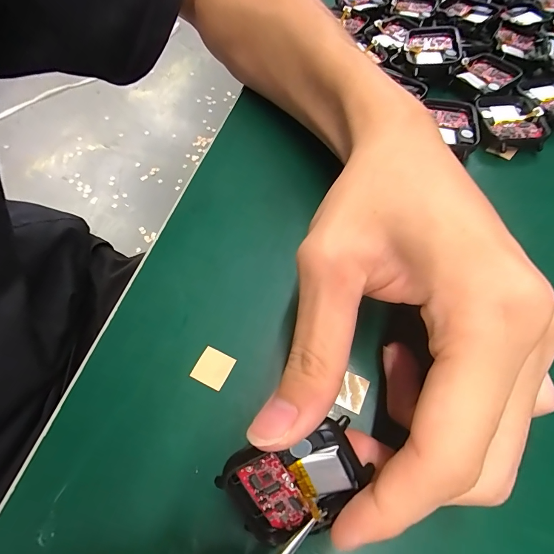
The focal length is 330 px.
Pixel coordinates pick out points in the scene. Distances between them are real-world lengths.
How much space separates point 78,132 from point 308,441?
164.2cm

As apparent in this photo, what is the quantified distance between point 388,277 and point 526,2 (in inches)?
13.37

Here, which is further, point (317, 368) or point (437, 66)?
point (437, 66)

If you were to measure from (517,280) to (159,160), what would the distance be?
1.377 m

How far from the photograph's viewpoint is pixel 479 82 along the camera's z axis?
232mm

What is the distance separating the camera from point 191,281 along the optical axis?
16.9cm

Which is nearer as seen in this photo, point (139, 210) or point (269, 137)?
point (269, 137)

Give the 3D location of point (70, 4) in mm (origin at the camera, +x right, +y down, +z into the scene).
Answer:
(-124, -164, 197)

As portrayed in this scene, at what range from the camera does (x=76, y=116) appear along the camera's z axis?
145.7 centimetres

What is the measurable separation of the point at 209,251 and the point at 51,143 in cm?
154.8

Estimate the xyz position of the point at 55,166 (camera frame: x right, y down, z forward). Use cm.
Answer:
(-85.8, -43.0, 127.3)

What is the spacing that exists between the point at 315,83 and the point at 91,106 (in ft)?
5.668

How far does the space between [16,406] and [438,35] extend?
1.461ft

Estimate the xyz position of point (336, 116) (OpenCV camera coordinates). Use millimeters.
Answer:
(28, -76, 156)

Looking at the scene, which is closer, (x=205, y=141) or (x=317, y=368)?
(x=317, y=368)

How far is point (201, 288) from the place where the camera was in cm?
16.6

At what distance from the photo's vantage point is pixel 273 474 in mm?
111

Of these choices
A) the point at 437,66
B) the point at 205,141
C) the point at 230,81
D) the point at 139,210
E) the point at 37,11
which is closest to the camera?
the point at 37,11

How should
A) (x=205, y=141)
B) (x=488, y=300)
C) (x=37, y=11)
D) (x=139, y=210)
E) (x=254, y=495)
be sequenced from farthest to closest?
(x=205, y=141), (x=139, y=210), (x=37, y=11), (x=254, y=495), (x=488, y=300)

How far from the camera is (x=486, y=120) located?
21.1 cm

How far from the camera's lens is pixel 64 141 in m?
1.347

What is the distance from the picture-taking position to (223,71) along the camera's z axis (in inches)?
59.51

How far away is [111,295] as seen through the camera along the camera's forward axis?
33.9cm
